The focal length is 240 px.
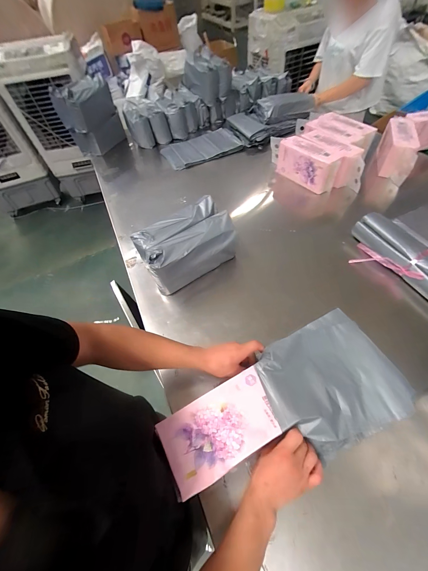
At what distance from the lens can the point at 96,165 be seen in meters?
1.33

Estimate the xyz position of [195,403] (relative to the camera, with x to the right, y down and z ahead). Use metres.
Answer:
(-0.038, 0.237, 0.480)

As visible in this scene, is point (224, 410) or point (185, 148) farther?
point (185, 148)

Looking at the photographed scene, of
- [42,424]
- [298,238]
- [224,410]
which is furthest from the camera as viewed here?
[298,238]

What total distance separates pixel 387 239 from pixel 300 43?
5.759 ft

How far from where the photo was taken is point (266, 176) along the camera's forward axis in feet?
3.90

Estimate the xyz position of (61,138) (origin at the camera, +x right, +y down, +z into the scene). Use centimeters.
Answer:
(-123.9, -119.4, 194.0)

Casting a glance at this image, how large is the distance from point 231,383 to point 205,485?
0.556 feet

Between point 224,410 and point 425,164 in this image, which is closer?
point 224,410

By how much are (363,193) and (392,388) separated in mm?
928

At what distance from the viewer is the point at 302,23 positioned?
163.7 centimetres

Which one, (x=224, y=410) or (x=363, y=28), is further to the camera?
(x=363, y=28)

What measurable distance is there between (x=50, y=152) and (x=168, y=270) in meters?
2.27

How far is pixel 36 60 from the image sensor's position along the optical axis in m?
1.68

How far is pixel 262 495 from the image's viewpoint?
390mm

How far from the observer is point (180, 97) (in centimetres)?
143.6

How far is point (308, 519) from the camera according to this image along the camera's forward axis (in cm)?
42.5

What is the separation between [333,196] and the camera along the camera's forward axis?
3.310 feet

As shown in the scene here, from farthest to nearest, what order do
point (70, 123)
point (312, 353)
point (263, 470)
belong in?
point (70, 123), point (312, 353), point (263, 470)

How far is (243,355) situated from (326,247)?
0.52 meters

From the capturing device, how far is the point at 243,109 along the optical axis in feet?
4.73

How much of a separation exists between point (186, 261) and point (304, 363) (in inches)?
15.39

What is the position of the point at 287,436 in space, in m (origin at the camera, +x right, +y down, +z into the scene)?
(0.132, 0.273, 0.432)
